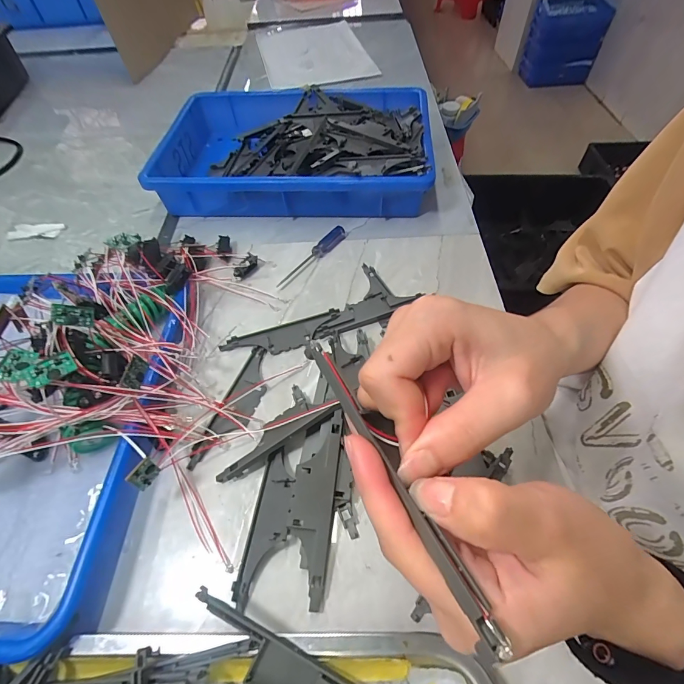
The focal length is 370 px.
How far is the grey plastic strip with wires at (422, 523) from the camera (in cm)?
15.2
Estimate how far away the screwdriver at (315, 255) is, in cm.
44.9
